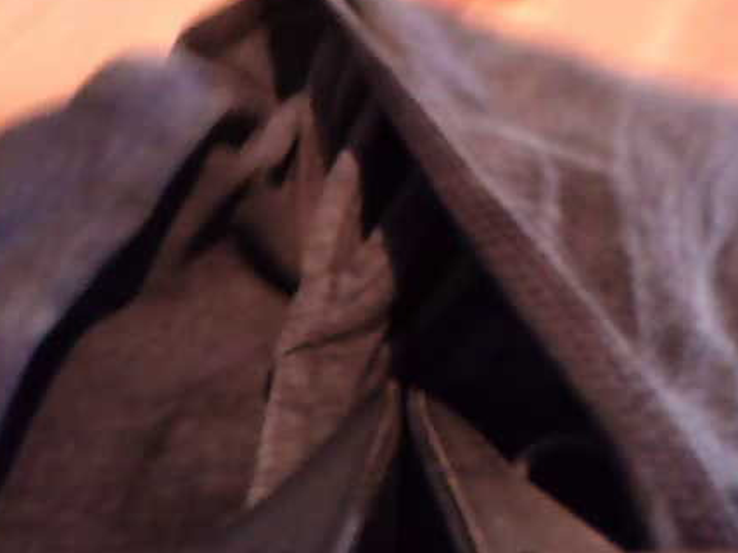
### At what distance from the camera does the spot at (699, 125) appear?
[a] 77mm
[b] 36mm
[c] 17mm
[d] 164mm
d

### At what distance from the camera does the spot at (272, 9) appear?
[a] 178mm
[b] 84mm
a

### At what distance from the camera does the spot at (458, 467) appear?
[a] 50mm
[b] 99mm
b

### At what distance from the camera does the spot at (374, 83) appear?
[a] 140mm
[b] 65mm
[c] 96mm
a

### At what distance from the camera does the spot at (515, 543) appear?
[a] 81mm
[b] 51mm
a

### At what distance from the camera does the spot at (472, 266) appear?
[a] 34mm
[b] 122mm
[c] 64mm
b

